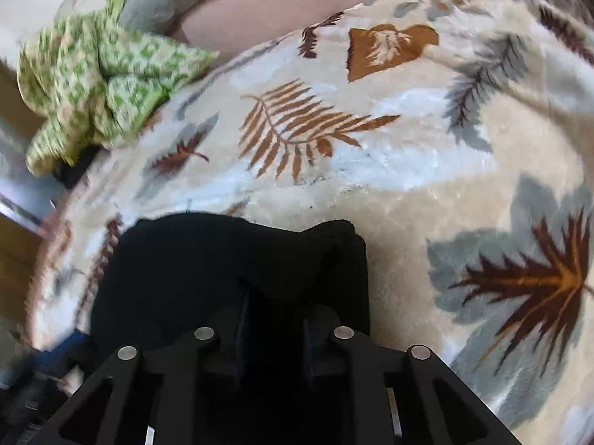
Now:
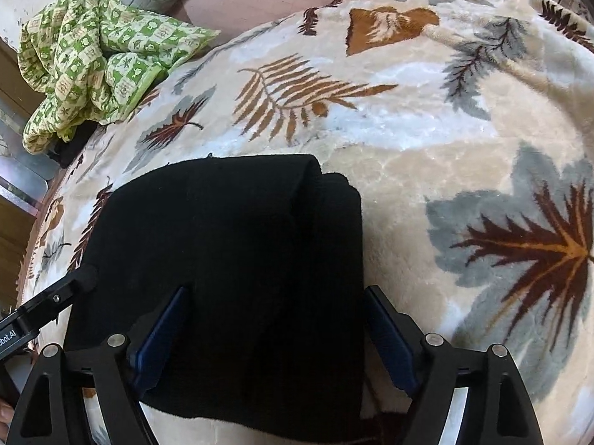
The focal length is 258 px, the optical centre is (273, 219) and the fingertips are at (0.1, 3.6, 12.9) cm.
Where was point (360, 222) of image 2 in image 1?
[366, 268]
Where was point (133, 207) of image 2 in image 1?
[150, 249]
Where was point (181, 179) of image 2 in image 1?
[201, 229]
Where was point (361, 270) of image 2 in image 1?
[365, 314]
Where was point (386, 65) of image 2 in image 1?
[389, 92]
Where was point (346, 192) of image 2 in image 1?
[353, 244]
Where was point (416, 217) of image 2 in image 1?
[418, 260]
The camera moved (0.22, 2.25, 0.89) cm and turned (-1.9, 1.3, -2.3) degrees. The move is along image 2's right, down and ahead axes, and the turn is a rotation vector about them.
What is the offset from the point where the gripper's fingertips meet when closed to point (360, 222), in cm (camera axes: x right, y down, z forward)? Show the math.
In image 1: (366, 268)
Lens distortion: too large to triangulate
Depth by eye ≈ 12.1 cm
Right of the camera ≈ 4.3 cm
Down from the camera ≈ 0.2 cm
Offset = (right, down, depth) − fingertips = (4.3, 0.2, 12.1) − (0.1, 3.6, 12.9) = (4.2, -3.4, -0.8) cm
If I closed now, would that point be between the fingertips? no
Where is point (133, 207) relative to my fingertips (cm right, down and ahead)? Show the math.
In image 1: (150, 249)
Lens distortion: too large to triangulate
Depth by eye ≈ 16.0 cm
Right of the camera ≈ -9.8 cm
Down from the camera ≈ -0.8 cm
Offset = (right, down, depth) − fingertips = (-9.8, -0.8, 16.0) − (0.1, 3.6, 12.9) = (-9.9, -4.4, 3.1) cm
If I closed now, would that point be between the fingertips? no
